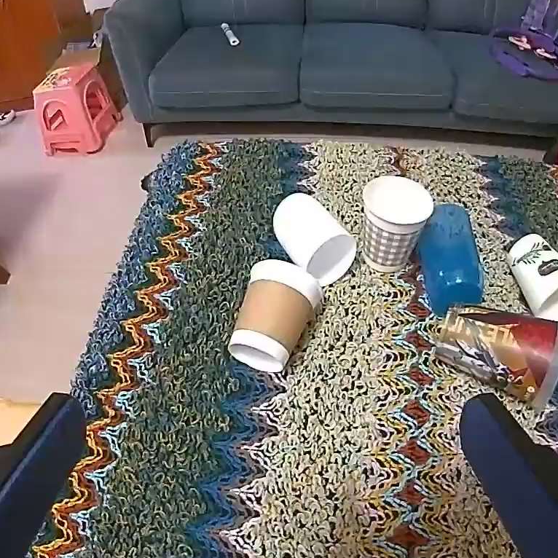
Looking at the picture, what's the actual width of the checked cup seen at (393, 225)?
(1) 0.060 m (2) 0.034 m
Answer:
(1)
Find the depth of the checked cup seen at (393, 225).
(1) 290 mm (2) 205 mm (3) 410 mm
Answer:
(3)
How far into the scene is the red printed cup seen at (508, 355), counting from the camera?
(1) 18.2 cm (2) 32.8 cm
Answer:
(2)
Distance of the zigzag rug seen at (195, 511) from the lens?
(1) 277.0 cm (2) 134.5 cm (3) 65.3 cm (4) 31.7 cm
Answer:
(4)
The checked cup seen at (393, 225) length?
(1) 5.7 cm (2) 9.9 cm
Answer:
(2)
